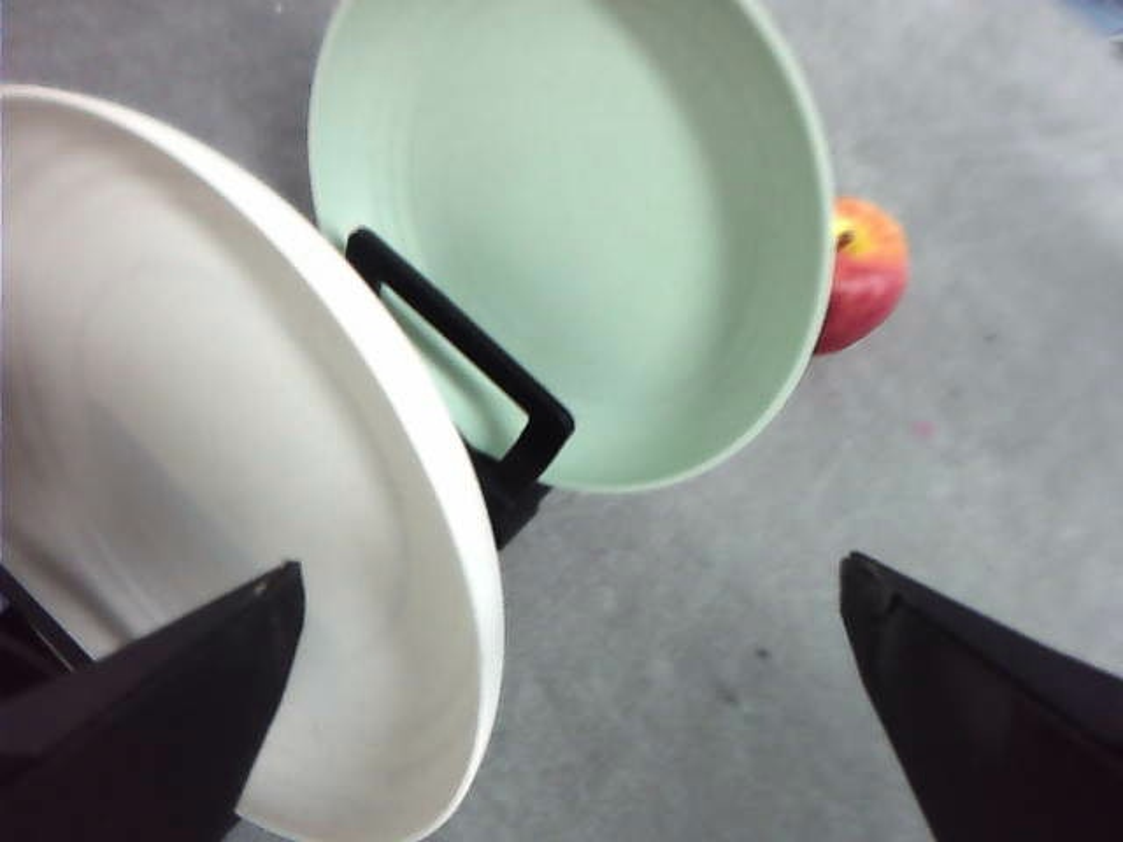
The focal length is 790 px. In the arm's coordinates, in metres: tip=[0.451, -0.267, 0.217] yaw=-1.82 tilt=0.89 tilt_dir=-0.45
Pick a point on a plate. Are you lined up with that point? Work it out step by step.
Plate: pixel (220, 411)
Spot straight below the gripper: (452, 760)
Error right in the image ~ -0.076 m
Error up in the image ~ 0.068 m
Image right, in the arm's axes = (cos(yaw), sin(yaw)) = (cos(-1.82), sin(-1.82)) = (-0.247, -0.969)
Image up, in the arm's axes = (-sin(yaw), cos(yaw)) = (0.969, -0.247)
Move = error right * image right + error up * image up = -0.076 * (-0.247, -0.969) + 0.068 * (0.969, -0.247) = (0.085, 0.057) m
New position = tip + move = (0.451, -0.267) + (0.085, 0.057) = (0.536, -0.210) m
Distance to move = sqrt(0.085**2 + 0.057**2) = 0.102 m
Lined up (within 0.02 m)? 0.102 >= 0.02, so no
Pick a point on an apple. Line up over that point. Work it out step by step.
Apple: pixel (871, 246)
Spot straight below the gripper: (452, 760)
Error right in the image ~ 0.170 m
Error up in the image ~ 0.215 m
Image right, in the arm's axes = (cos(yaw), sin(yaw)) = (cos(-1.82), sin(-1.82)) = (-0.247, -0.969)
Image up, in the arm's axes = (-sin(yaw), cos(yaw)) = (0.969, -0.247)
Move = error right * image right + error up * image up = 0.170 * (-0.247, -0.969) + 0.215 * (0.969, -0.247) = (0.166, -0.218) m
New position = tip + move = (0.451, -0.267) + (0.166, -0.218) = (0.617, -0.485) m
Distance to move = sqrt(0.166**2 + (-0.218)**2) = 0.274 m
Lined up to begin with (within 0.02 m)? 0.274 >= 0.02, so no
